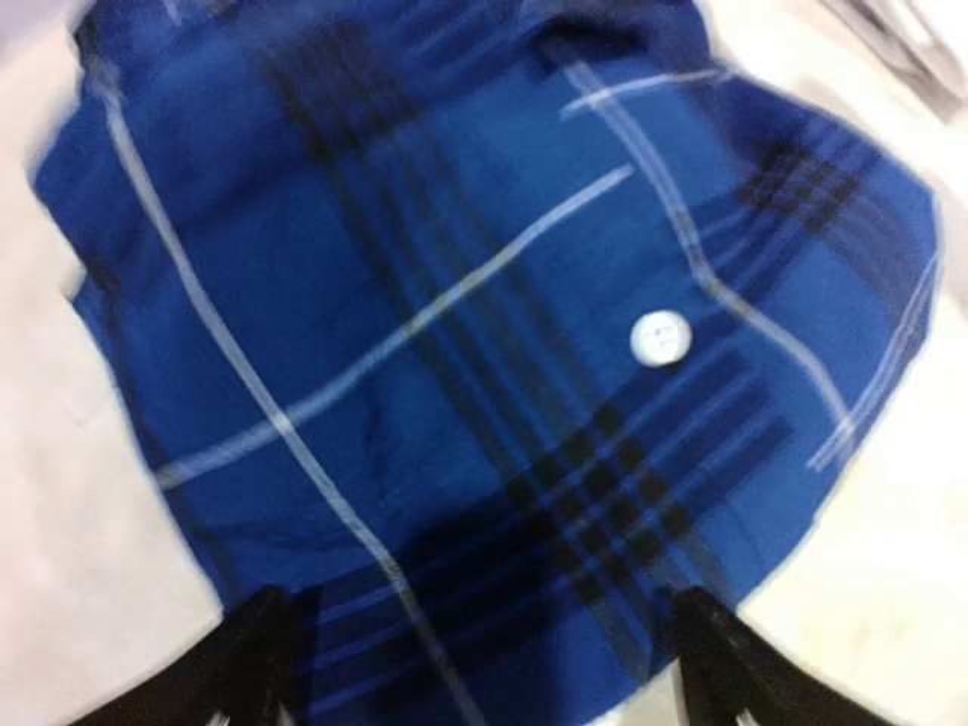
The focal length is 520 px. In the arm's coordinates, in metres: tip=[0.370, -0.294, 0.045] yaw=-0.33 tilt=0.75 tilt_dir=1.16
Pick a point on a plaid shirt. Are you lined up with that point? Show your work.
Plaid shirt: at (566, 173)
Spot straight below the gripper: (469, 591)
Error right in the picture ≈ 0.025 m
Error up in the picture ≈ 0.113 m
Picture right, in the arm's axes = (cos(yaw), sin(yaw)) = (cos(-0.33), sin(-0.33)) = (0.946, -0.324)
Picture up, in the arm's axes = (-sin(yaw), cos(yaw)) = (0.324, 0.946)
Move = error right * picture right + error up * picture up = 0.025 * (0.946, -0.324) + 0.113 * (0.324, 0.946) = (0.060, 0.099) m
New position = tip + move = (0.370, -0.294) + (0.060, 0.099) = (0.430, -0.195) m
Length of the move = sqrt(0.060^2 + 0.099^2) = 0.116 m
Lined up (within 0.02 m)? 0.116 >= 0.02, so no
